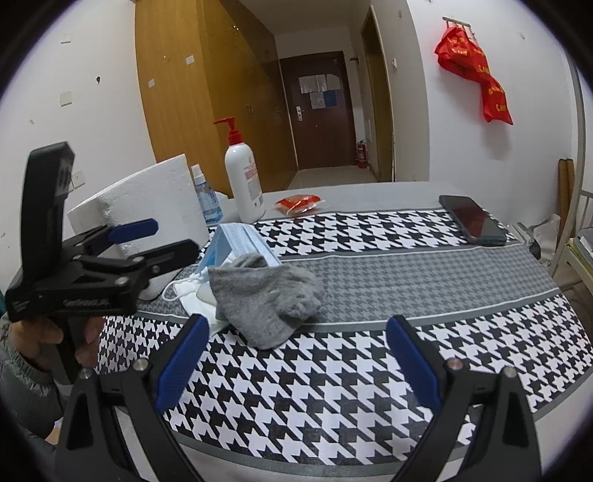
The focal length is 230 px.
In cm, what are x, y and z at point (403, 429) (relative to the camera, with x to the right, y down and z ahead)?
(7.2, 11.9, 10.5)

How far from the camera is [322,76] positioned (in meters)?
2.807

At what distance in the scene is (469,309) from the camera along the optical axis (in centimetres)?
17.1

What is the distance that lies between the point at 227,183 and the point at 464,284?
150.3 centimetres

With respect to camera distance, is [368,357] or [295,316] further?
[295,316]

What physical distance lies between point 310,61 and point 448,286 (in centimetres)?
394.6

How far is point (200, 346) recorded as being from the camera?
97 millimetres

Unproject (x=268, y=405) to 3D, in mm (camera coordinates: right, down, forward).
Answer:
(-21, 114, 141)

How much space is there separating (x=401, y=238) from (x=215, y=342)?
26.5 centimetres

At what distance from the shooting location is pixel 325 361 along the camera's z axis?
0.548ft

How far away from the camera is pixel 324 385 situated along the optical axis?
0.149m

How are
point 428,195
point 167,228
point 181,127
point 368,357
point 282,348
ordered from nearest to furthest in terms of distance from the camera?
point 368,357 → point 282,348 → point 167,228 → point 428,195 → point 181,127

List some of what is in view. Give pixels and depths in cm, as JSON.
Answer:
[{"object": "small spray bottle", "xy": [205, 200], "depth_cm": 42.9}, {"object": "sock", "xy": [267, 297], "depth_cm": 19.5}]

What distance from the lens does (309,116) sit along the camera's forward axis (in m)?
3.236

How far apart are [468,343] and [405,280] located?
101mm

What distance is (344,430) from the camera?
11.5 centimetres

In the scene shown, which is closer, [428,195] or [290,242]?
[290,242]

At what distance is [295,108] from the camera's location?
3186 millimetres
